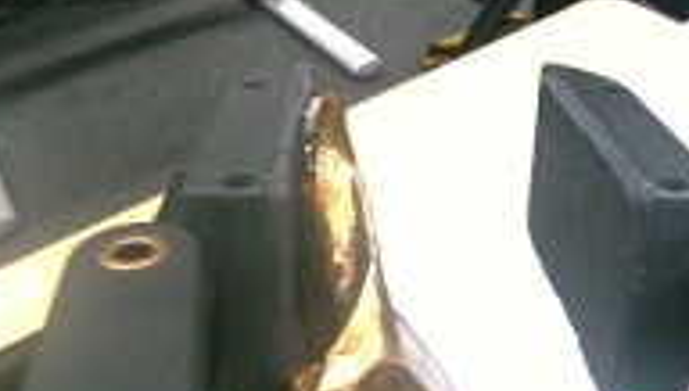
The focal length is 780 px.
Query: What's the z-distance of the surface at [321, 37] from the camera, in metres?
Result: 1.693
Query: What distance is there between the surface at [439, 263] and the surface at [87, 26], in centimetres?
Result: 173.1
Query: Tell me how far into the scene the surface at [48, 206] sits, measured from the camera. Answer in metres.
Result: 1.397
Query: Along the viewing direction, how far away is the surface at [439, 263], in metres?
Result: 0.341
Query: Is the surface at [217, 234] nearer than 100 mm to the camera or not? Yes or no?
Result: Yes.
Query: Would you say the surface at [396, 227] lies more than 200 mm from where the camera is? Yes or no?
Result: Yes.
